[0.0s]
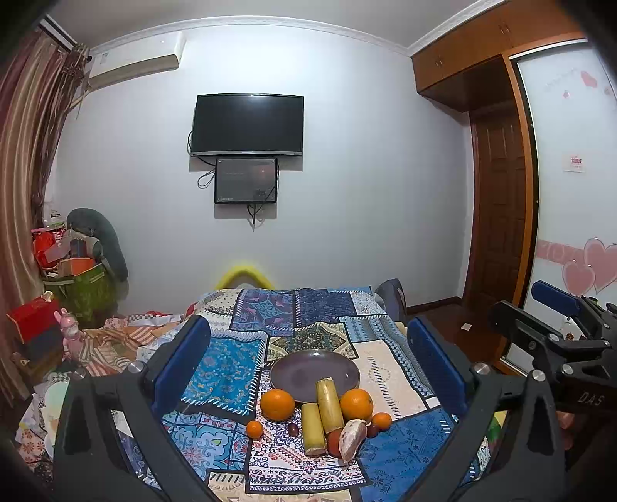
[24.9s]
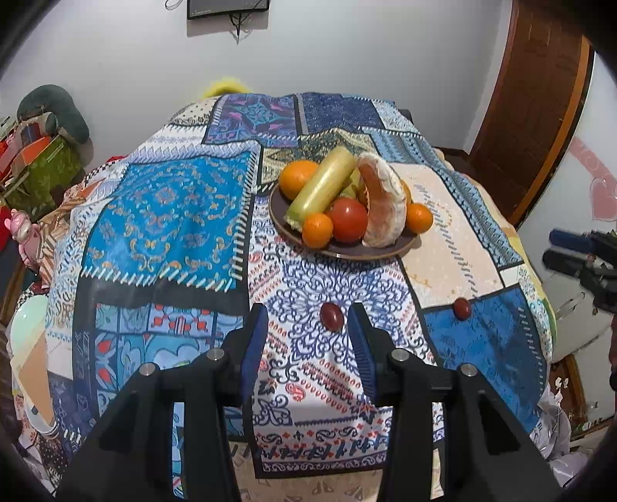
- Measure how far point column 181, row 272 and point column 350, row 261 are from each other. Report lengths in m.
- 0.18 metres
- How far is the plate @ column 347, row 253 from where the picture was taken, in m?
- 0.24 metres
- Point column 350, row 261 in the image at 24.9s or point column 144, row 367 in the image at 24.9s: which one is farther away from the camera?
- point column 350, row 261 in the image at 24.9s
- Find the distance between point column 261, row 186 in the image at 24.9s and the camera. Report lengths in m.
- 0.34 metres
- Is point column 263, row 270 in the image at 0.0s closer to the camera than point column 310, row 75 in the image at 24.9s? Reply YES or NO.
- NO
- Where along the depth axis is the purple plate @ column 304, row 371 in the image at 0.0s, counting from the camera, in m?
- 0.50 metres
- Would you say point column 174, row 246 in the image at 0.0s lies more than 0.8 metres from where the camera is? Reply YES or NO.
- YES
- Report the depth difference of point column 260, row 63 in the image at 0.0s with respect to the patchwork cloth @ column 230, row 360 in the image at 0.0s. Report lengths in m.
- 0.80 metres
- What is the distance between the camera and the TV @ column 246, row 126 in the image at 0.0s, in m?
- 1.33 metres
